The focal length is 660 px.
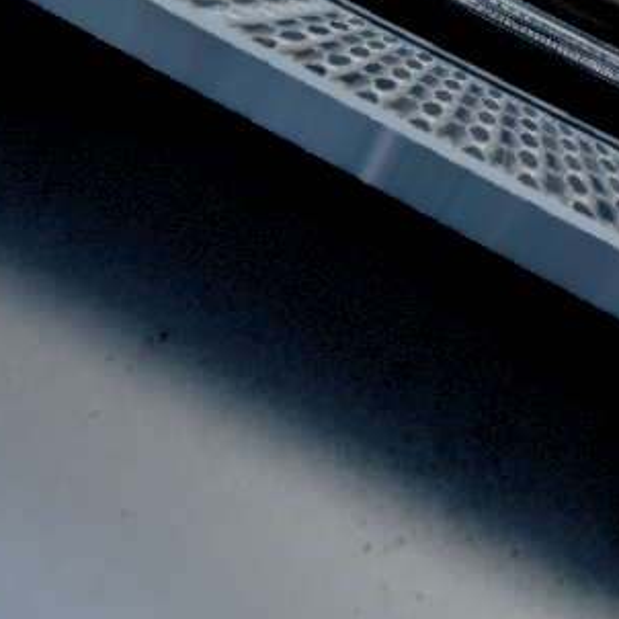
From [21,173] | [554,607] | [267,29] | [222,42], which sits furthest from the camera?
[21,173]

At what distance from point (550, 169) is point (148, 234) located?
582 mm

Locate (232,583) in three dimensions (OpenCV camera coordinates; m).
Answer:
(-0.11, 0.40, 0.98)

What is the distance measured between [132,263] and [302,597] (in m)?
0.56

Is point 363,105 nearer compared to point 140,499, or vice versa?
point 363,105

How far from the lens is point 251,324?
988 mm

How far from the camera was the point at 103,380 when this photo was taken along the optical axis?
972 mm

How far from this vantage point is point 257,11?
0.82 meters

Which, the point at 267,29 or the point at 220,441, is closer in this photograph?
the point at 267,29

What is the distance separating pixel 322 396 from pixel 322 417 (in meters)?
0.03

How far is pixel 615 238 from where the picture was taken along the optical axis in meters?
0.62

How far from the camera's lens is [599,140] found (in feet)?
3.62

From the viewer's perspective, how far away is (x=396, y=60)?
3.09 feet

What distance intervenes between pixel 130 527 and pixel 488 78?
93 centimetres

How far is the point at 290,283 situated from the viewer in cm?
100

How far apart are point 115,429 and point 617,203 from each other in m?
0.75

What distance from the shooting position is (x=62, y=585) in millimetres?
1010

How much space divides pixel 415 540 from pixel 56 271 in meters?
0.66

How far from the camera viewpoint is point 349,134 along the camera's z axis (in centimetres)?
62

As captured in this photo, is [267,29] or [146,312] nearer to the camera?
[267,29]

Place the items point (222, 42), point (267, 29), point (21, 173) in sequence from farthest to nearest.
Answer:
point (21, 173) > point (267, 29) > point (222, 42)

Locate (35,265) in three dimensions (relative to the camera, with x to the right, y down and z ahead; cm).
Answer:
(-42, -7, 99)

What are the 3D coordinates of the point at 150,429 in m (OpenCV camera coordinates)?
(-0.23, 0.18, 0.97)
